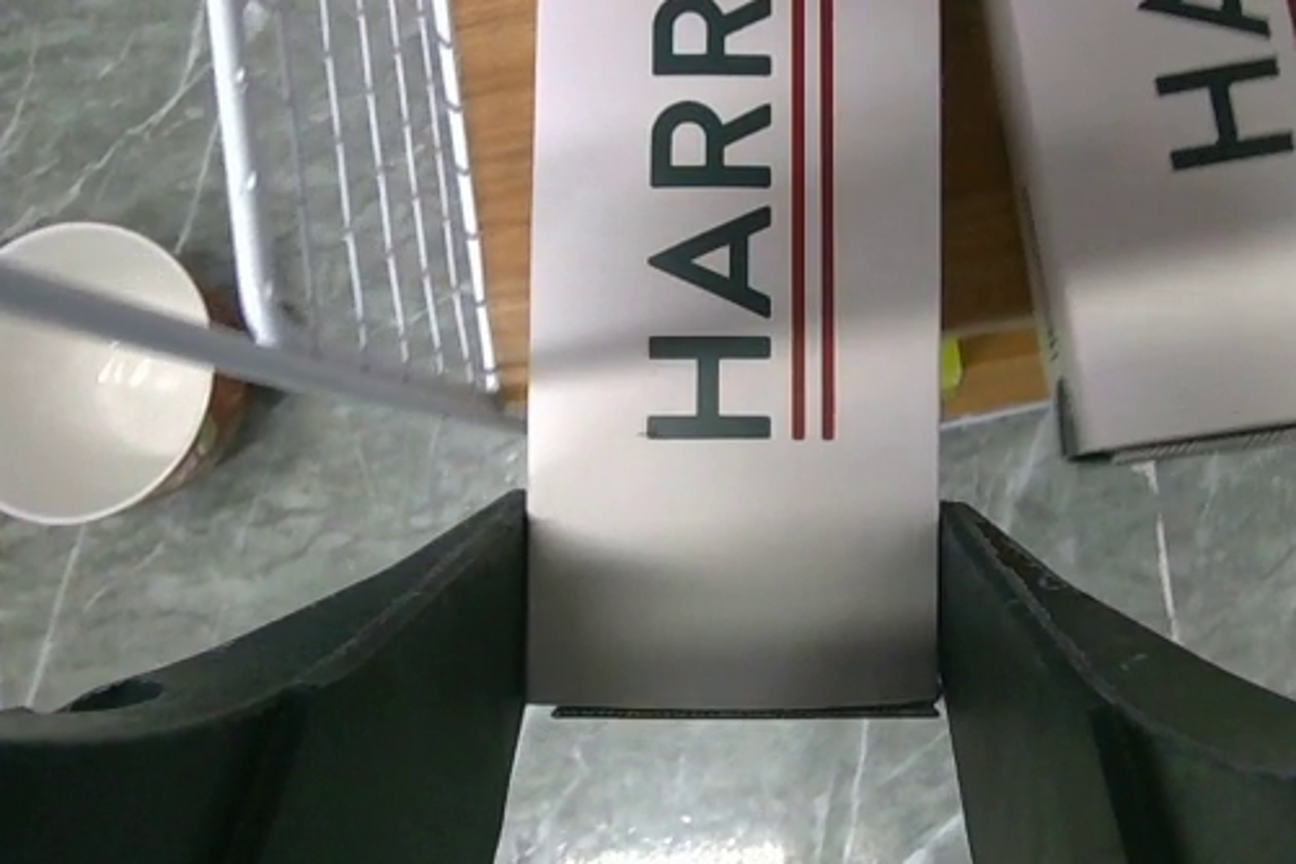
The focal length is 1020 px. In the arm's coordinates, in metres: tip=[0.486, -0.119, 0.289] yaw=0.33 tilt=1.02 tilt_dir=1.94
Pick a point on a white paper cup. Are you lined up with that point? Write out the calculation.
White paper cup: pixel (78, 425)
Where the gripper would land if lowered vertically: (740, 520)
Offset right in the image ≈ -0.306 m
Offset up in the image ≈ 0.039 m
Image right, in the arm's axes = (cos(yaw), sin(yaw)) = (cos(0.33), sin(0.33)) = (0.946, 0.324)
Image up, in the arm's axes = (-sin(yaw), cos(yaw)) = (-0.324, 0.946)
Move = offset right × image right + offset up × image up = -0.306 × (0.946, 0.324) + 0.039 × (-0.324, 0.946) = (-0.302, -0.062) m
Goal = tip + move = (0.486, -0.119) + (-0.302, -0.062) = (0.184, -0.181) m
Length of the move = √((-0.302)² + (-0.062)²) = 0.308 m
Lined up (within 0.02 m)? 0.308 ≥ 0.02, so no
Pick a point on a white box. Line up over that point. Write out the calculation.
White box: pixel (1263, 252)
Where the gripper would land if lowered vertically: (740, 520)
Offset right in the image ≈ 0.070 m
Offset up in the image ≈ 0.035 m
Image right, in the arm's axes = (cos(yaw), sin(yaw)) = (cos(0.33), sin(0.33)) = (0.946, 0.324)
Image up, in the arm's axes = (-sin(yaw), cos(yaw)) = (-0.324, 0.946)
Move = offset right × image right + offset up × image up = 0.070 × (0.946, 0.324) + 0.035 × (-0.324, 0.946) = (0.055, 0.056) m
Goal = tip + move = (0.486, -0.119) + (0.055, 0.056) = (0.541, -0.063) m
Length of the move = √(0.055² + 0.056²) = 0.078 m
Already lined up (within 0.02 m)? 0.078 ≥ 0.02, so no
